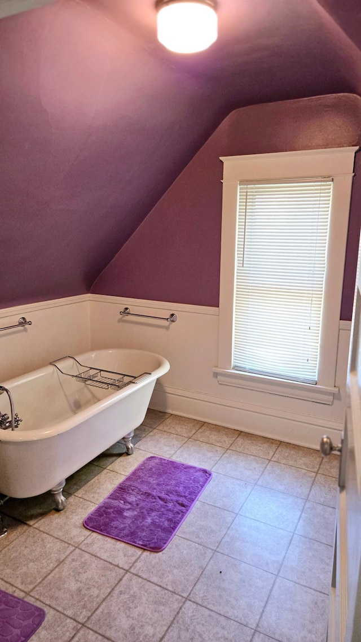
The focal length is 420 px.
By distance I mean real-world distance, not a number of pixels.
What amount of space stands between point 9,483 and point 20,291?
131 cm

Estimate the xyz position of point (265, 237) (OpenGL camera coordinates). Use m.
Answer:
(0.60, 0.58, -2.91)

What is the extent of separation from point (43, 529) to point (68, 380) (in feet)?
3.64

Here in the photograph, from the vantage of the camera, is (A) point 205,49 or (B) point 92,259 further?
(B) point 92,259

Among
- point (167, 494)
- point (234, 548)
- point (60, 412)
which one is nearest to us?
point (234, 548)

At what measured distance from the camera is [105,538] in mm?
2170

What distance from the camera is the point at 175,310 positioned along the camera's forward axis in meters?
3.38

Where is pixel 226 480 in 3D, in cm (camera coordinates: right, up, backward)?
(30, -102, -268)

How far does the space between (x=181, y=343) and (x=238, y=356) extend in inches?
19.7

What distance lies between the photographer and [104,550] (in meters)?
2.09

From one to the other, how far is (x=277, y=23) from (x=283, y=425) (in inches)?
98.1

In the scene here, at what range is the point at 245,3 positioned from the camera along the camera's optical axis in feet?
4.87

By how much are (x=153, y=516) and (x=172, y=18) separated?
2.35 meters

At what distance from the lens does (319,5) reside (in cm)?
138

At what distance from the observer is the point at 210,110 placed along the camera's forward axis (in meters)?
2.66

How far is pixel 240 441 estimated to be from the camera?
3152 millimetres

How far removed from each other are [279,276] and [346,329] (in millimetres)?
566

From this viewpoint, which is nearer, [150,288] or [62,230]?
[62,230]

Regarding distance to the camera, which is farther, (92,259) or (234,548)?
(92,259)

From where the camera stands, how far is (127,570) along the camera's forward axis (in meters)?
1.98

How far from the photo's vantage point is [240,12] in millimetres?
1547

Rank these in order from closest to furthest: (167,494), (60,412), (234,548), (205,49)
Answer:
(205,49), (234,548), (167,494), (60,412)

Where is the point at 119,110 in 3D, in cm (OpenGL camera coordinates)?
(-30, 104, -207)
